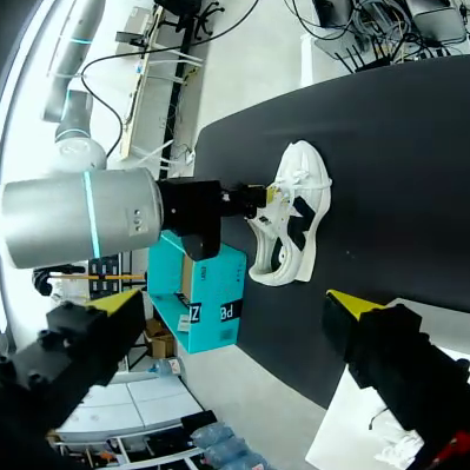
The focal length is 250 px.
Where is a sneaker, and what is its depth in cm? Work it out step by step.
Position in the image: (286, 224)
Edge pixels: (270, 286), (307, 143)
Apparent size = √((307 - 270)² + (286 - 143)²) = 148 px
Real size ≈ 27.9 cm
Depth = focal length · real size / apparent size = 250 · 27.9 / 148 = 47.1 cm
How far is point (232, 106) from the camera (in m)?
2.201
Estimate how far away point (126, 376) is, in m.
2.571
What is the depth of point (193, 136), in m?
2.856
